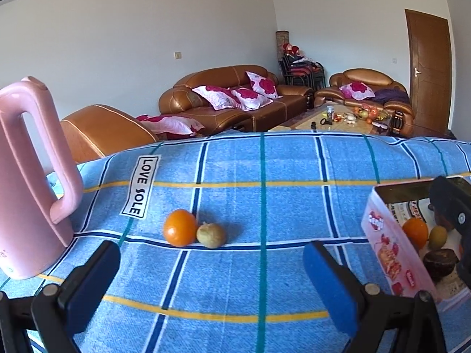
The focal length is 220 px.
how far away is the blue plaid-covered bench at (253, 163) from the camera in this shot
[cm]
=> approx. 27.7 centimeters
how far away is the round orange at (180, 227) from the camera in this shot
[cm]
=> approx. 21.7 centimeters
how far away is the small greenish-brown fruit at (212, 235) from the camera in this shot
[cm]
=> approx. 21.2 centimeters
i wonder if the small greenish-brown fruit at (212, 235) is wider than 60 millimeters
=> no
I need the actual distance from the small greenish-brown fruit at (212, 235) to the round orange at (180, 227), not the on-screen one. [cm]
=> approx. 3.3 centimeters
